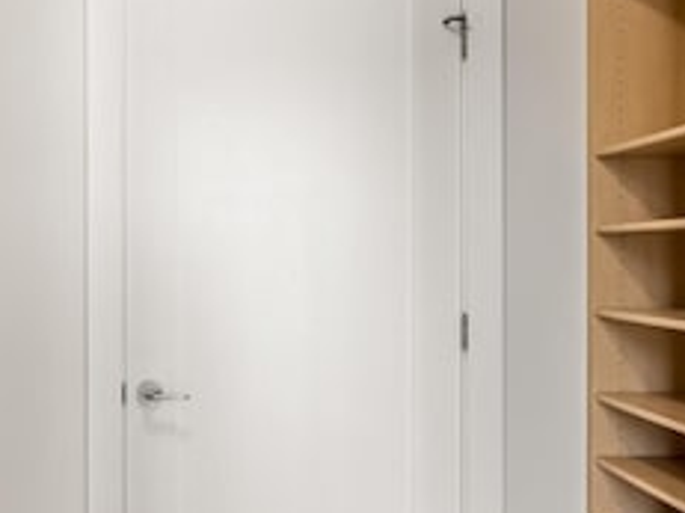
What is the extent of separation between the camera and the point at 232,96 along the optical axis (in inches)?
106

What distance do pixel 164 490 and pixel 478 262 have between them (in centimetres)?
101

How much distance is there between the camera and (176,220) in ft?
8.83

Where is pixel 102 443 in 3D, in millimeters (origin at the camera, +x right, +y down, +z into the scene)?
(-626, 483, 2645)

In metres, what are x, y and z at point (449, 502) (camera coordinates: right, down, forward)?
(0.27, 0.64, 2.78)

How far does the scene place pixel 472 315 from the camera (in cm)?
277

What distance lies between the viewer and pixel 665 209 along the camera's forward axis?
2827mm

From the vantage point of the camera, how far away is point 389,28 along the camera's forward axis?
9.04ft

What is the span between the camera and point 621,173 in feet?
9.25

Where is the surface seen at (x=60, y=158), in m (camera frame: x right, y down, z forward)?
(-0.74, -0.26, 2.65)

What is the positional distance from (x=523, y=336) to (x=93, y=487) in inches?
46.8

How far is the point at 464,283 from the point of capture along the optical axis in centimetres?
278

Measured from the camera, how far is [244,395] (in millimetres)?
2719

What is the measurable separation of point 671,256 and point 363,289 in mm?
809

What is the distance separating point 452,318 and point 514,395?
10.2 inches

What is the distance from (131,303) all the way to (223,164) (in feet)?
1.44

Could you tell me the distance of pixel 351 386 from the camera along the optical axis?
9.02 ft

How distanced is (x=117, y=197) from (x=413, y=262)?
0.79 meters
